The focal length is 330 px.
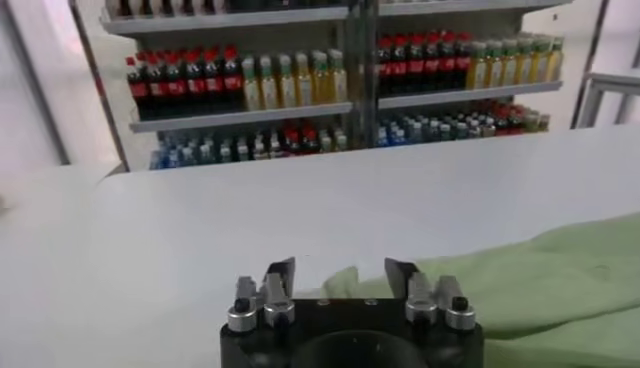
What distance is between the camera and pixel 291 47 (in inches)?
61.06

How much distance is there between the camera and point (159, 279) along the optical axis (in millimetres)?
326

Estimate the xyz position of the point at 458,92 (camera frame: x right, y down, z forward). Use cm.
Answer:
(58.4, -40.9, 141.1)

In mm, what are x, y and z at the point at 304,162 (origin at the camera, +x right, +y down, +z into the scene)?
(-33, -44, 587)

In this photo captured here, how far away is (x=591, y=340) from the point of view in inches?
9.33

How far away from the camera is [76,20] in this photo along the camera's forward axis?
3.474ft

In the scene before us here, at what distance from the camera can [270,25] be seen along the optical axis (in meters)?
1.488

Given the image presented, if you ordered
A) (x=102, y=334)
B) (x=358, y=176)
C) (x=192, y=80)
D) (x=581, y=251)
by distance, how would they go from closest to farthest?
(x=102, y=334) < (x=581, y=251) < (x=358, y=176) < (x=192, y=80)

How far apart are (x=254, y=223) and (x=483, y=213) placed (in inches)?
11.37

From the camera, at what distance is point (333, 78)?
4.448ft

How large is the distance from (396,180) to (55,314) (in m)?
0.431

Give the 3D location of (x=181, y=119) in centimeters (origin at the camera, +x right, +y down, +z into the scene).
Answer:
(-55.1, -26.4, 127.3)

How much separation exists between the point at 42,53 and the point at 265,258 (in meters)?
2.126

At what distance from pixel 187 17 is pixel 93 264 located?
3.617 ft

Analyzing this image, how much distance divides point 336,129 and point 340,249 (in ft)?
4.089

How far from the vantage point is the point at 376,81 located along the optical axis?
4.164 feet

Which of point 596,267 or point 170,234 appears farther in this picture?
point 170,234

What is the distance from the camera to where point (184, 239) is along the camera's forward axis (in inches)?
15.29

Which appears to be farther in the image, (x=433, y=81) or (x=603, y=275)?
(x=433, y=81)

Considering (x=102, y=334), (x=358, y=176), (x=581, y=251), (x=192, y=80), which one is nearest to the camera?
(x=102, y=334)

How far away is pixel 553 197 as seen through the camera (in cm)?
43.9

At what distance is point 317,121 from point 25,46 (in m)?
1.561

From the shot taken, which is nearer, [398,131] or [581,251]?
[581,251]
